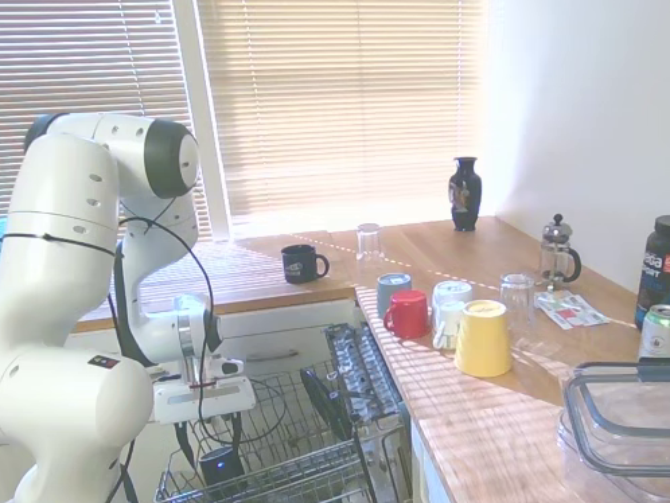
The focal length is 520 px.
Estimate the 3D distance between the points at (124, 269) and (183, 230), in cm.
12.3
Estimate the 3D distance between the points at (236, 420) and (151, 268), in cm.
39.3
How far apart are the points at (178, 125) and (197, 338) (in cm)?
41.5
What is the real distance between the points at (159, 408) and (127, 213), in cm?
43.6
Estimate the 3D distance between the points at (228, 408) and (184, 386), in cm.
9.7
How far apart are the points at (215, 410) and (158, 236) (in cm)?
42.1
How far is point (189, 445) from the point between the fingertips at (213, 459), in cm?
5.9
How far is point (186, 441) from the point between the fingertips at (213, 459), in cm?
6.8
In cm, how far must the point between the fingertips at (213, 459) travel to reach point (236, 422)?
8.9
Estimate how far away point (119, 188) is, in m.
0.681
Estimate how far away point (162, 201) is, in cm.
78.4
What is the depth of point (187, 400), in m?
1.069
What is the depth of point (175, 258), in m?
0.853
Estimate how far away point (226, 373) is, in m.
1.073
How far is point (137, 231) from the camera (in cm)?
81.2
